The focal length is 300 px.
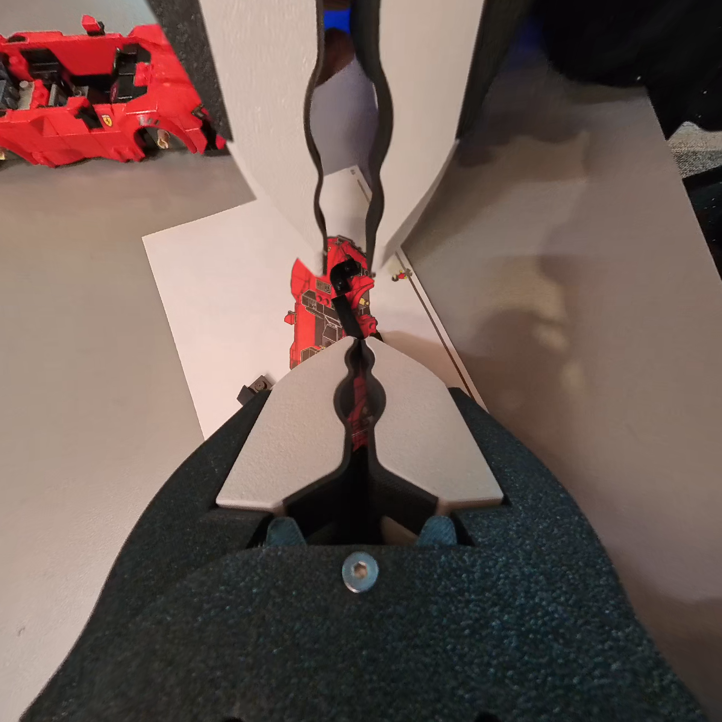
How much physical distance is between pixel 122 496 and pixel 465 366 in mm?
167

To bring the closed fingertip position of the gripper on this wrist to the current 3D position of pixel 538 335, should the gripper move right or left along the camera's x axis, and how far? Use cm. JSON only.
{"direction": "right", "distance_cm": 9.0}

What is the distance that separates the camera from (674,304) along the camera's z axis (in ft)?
0.518

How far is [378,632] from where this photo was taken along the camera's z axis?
0.043m

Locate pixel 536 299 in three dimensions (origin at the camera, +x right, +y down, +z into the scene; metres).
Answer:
(0.091, -0.032, 0.158)

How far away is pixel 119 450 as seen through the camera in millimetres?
138

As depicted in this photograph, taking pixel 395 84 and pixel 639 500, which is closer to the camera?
pixel 395 84

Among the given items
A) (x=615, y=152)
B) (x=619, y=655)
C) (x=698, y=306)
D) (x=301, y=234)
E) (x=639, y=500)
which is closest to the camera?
(x=619, y=655)

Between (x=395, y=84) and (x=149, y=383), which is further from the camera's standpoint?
(x=149, y=383)

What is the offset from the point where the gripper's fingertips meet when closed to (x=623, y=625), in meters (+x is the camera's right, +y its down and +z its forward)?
(0.041, 0.049, -0.098)

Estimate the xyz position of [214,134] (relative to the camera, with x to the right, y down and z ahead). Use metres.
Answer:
(-0.084, -0.130, 0.174)

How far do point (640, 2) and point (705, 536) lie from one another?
26.4cm

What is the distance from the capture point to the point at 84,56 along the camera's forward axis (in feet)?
0.563

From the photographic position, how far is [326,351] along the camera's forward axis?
0.378ft

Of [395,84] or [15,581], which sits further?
[15,581]

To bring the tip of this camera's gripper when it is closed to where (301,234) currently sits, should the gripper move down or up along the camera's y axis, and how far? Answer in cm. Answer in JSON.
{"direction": "up", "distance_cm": 3.7}

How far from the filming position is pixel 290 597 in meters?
0.047

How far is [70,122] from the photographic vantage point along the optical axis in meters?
0.155

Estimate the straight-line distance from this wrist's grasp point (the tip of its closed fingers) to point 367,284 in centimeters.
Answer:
3.5

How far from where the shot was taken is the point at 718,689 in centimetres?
11.7

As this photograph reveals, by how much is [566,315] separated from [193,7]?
0.177 meters

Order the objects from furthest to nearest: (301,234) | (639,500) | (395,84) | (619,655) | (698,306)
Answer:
(698,306), (639,500), (301,234), (395,84), (619,655)

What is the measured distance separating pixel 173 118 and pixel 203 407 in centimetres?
15.0

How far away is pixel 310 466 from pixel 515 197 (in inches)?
7.34

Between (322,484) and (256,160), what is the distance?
93mm

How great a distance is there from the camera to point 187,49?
0.239ft

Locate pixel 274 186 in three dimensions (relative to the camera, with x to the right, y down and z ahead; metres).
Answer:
(-0.027, -0.055, 0.096)
